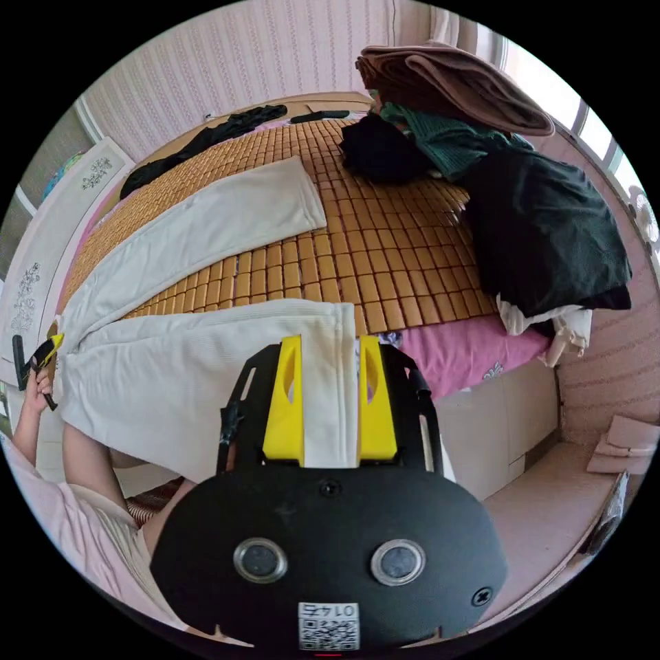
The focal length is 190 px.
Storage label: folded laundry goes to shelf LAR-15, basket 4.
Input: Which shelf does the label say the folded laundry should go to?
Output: The folded laundry should go to shelf LAR-15.
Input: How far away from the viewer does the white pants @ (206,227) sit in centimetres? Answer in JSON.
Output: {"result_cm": 29}
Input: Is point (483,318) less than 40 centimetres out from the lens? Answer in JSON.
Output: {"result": true}
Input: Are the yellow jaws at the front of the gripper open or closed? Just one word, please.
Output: Open
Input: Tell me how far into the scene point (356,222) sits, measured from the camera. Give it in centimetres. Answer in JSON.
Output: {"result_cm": 28}
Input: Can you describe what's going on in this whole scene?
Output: A pair of white pants is spread out on a bed covered with a brown tiled mat, with a black and yellow gripper at one end and a person's hand at the other. Dark, green and brown clothes are piled on the far right side of the bed. The walls around the room have a pale pink, patterned look.
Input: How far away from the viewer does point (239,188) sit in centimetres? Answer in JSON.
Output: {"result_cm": 31}
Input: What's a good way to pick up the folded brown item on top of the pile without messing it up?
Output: Support it from underneath and lift it level so that its folds stay in place.
